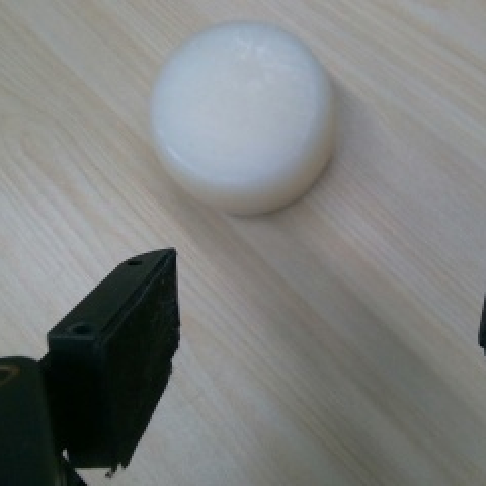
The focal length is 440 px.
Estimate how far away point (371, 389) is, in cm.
16.1
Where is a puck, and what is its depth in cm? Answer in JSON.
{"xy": [246, 114], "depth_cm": 14.4}
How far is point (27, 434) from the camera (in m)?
0.05
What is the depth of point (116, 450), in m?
0.07
